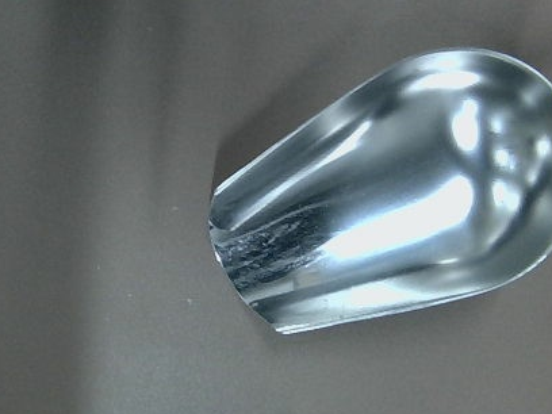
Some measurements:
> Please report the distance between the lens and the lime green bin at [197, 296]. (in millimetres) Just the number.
no lime green bin in this image
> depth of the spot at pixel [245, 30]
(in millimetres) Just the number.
267
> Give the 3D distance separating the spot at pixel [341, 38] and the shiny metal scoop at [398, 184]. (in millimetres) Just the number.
67
